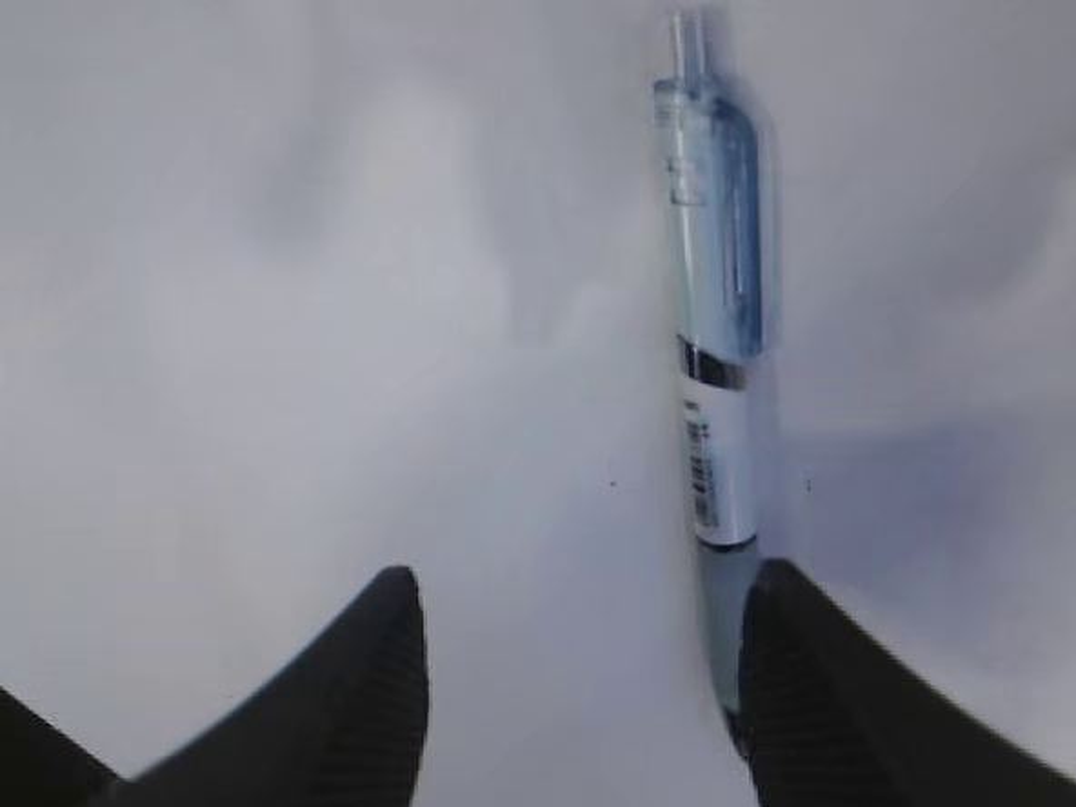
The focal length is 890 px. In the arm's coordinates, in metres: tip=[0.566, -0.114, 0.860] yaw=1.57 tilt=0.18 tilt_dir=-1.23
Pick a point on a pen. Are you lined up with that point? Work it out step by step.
Pen: pixel (718, 389)
Going straight down, the gripper lands at: (620, 404)
Gap right in the picture ≈ 0.018 m
Gap up in the picture ≈ 0.008 m
Picture right, in the arm's axes = (cos(yaw), sin(yaw)) = (cos(1.57), sin(1.57)) = (0.001, 1.000)
Picture up, in the arm's axes = (-sin(yaw), cos(yaw)) = (-1.000, 0.001)
Move = gap right × picture right + gap up × picture up = 0.018 × (0.001, 1.000) + 0.008 × (-1.000, 0.001) = (-0.008, 0.018) m
New position = tip + move = (0.566, -0.114) + (-0.008, 0.018) = (0.558, -0.096) m
Length of the move = √((-0.008)² + 0.018²) = 0.01970 m
Lined up (within 0.02 m)? 0.01970 < 0.02, so yes
